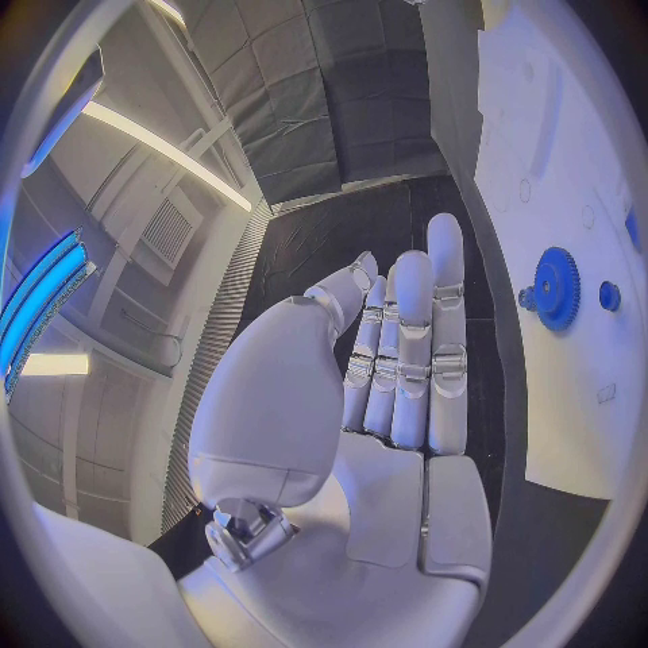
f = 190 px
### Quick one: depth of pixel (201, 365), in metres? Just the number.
1.216

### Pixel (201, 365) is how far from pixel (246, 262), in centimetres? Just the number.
74.6

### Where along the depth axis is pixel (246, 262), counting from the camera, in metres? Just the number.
1.391

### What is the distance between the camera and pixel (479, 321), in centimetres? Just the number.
63.1

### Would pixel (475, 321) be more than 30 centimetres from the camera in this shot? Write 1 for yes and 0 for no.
1

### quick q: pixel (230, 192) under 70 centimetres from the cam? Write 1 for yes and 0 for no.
0

